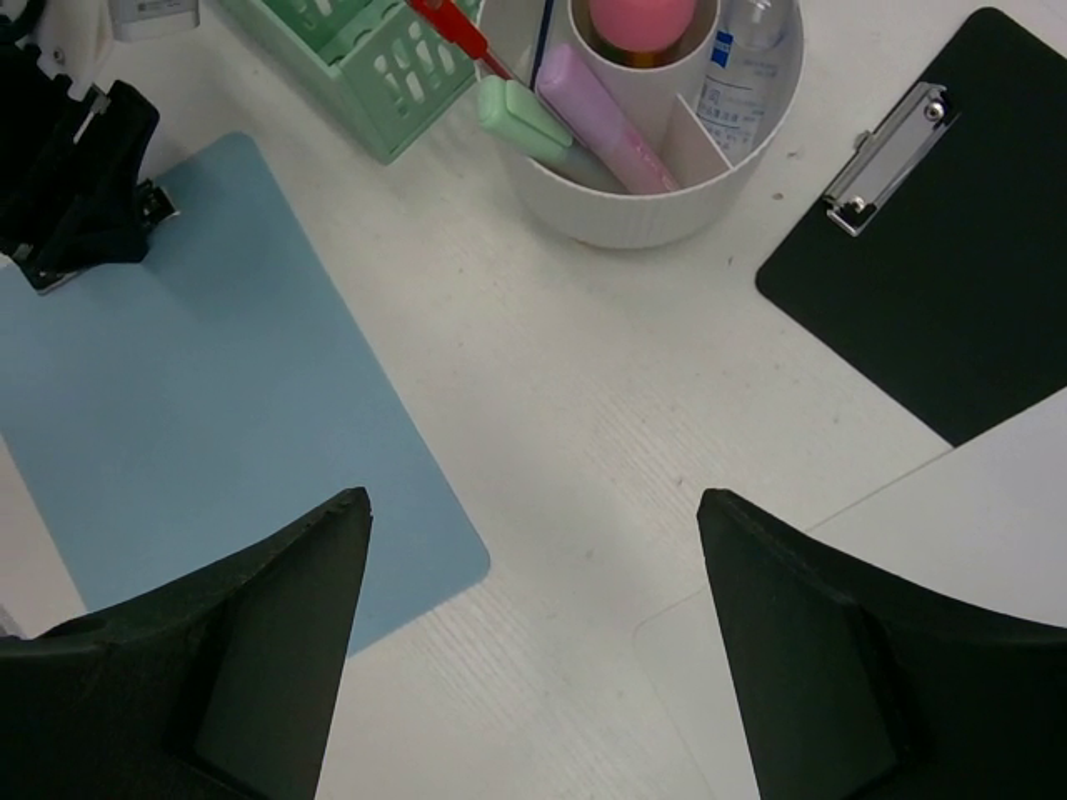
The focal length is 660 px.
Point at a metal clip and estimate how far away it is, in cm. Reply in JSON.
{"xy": [891, 150], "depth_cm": 37.0}
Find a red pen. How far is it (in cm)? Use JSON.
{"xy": [460, 32], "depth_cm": 27.3}
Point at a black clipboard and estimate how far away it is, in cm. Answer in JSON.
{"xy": [924, 267], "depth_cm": 36.6}
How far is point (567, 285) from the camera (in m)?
0.377
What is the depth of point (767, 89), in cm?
29.8
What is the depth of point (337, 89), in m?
0.315
